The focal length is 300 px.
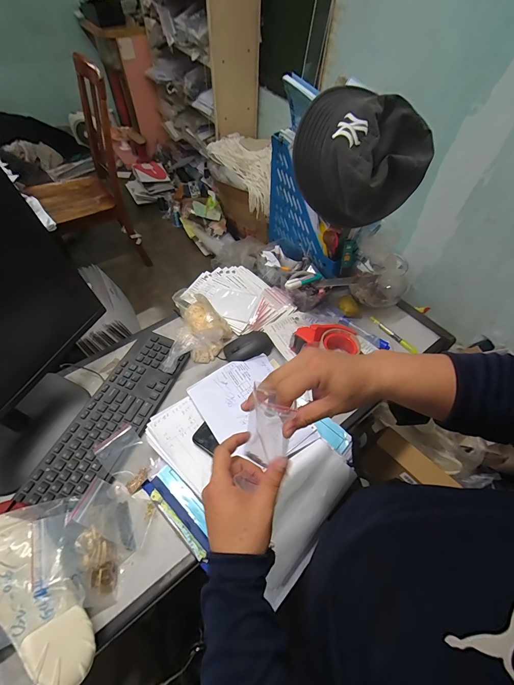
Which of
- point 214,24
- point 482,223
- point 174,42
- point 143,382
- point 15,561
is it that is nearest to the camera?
point 15,561

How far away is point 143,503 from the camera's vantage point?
50.0cm

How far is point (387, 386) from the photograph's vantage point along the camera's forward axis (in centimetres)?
31.3

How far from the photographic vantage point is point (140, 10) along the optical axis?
5.818ft

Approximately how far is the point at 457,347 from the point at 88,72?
1965mm

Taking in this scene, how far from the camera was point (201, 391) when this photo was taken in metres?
0.572

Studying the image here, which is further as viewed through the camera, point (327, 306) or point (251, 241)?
point (251, 241)

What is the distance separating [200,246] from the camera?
1943 mm

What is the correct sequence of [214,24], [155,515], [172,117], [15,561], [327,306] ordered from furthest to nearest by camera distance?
[172,117] → [214,24] → [327,306] → [155,515] → [15,561]

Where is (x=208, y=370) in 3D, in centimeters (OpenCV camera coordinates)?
(-10.7, 6.1, 64.7)

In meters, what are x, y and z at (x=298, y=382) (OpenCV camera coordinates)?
(0.042, 0.040, 0.298)

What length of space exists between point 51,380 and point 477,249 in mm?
1420

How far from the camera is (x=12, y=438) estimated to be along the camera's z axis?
55.5 centimetres

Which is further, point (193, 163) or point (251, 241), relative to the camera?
point (193, 163)

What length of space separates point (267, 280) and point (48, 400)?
0.566 meters

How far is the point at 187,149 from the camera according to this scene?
6.772 feet

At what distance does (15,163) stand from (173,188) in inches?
37.61

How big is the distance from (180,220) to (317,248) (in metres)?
1.573

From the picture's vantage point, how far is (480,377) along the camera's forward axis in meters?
0.321

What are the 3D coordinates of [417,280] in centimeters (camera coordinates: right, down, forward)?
(75.2, -29.2, 138.4)

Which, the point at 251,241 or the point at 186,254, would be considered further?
the point at 186,254

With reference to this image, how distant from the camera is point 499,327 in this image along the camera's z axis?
118.8 centimetres

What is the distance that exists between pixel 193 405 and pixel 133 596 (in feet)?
0.949
